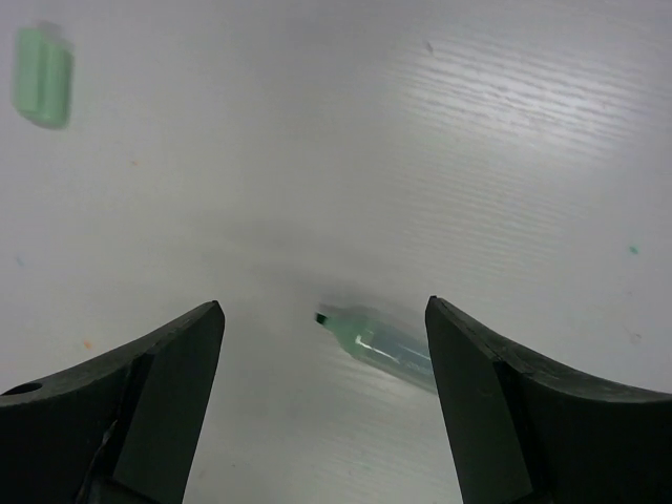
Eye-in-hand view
Depth of point <580, 391> from the viewer? Report lengths in inches.
=> 2.6 inches.
Which object has the greater depth, point <106, 296> or point <428, 91>?
=> Point <106, 296>.
What's the camera's distance to point <67, 23>? Report lengths in inches.
=> 8.9 inches.
Give me the depth of point <486, 126>. Report lengths in inches.
=> 8.0 inches.
What is the true 3D distance from point <486, 126> to point <106, 296>? Report lengths in inches.
=> 9.3 inches.
Can you tell how far point <137, 327> is from the camera? Report lengths in inches.
=> 9.9 inches.
Give the 3D distance separating point <137, 327> and point <185, 233>. Report lengths in inches.
=> 2.7 inches.
I'd like the distance from the camera to point <185, 233>. Report lengths in inches.
=> 9.3 inches.
